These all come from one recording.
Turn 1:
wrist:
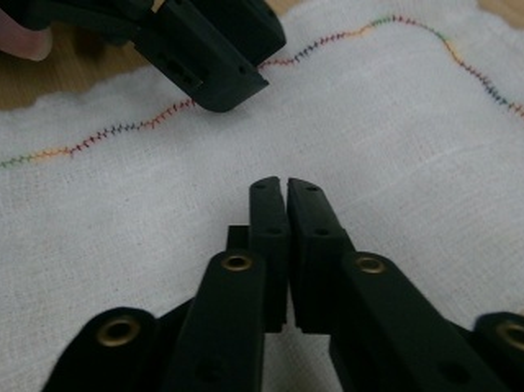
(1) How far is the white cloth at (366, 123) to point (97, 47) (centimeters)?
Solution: roughly 12.4 cm
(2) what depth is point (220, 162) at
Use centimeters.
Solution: roughly 12.7 cm
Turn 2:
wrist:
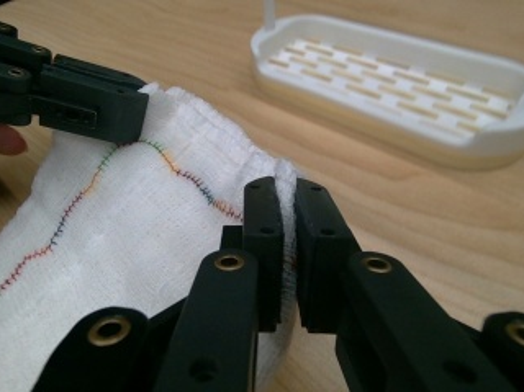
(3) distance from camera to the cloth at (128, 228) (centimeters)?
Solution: roughly 13.6 cm
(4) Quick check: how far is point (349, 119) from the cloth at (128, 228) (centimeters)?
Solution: roughly 13.0 cm
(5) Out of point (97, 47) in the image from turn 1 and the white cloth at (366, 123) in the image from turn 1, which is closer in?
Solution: the white cloth at (366, 123) in the image from turn 1
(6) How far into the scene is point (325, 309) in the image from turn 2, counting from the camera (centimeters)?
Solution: roughly 7.8 cm
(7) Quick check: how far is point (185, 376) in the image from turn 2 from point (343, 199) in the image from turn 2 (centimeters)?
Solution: roughly 13.5 cm
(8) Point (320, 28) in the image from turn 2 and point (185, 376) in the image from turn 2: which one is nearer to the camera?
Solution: point (185, 376) in the image from turn 2
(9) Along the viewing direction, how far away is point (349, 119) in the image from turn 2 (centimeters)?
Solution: roughly 19.8 cm
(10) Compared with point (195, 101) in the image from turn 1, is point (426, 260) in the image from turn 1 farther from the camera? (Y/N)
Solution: N
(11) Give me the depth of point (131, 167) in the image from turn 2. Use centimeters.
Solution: roughly 14.8 cm
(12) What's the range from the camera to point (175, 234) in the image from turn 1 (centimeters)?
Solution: roughly 11.5 cm
